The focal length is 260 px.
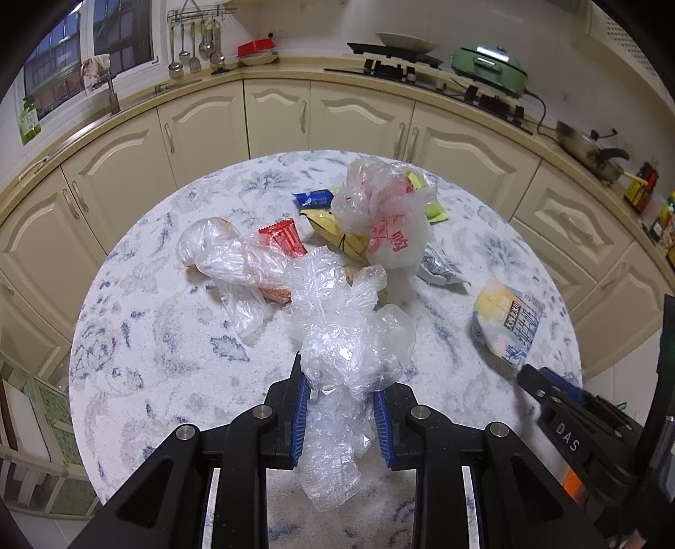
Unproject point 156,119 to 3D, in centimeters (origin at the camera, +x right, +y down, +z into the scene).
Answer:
(-69.2, -67.3, 64.5)

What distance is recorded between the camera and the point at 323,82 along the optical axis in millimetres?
698

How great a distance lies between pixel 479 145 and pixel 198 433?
0.831 metres

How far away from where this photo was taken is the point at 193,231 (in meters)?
0.203

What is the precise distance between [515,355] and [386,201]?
0.153 meters

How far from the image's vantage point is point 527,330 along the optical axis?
0.173 m

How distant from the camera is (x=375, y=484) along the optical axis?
13.7cm

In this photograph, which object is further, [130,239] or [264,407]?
[130,239]

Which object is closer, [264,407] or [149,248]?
[264,407]

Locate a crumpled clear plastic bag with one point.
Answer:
[346, 338]

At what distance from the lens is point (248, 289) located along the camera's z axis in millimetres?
202

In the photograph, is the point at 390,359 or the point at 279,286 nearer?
the point at 390,359

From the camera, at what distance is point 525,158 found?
0.514m

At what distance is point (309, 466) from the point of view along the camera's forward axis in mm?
96

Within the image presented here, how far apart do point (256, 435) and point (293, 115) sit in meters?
1.120

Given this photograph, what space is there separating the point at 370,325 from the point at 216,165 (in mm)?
1281

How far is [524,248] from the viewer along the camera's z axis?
0.949 ft

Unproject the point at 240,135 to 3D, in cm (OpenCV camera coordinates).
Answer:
(-47.5, -78.6, 104.8)
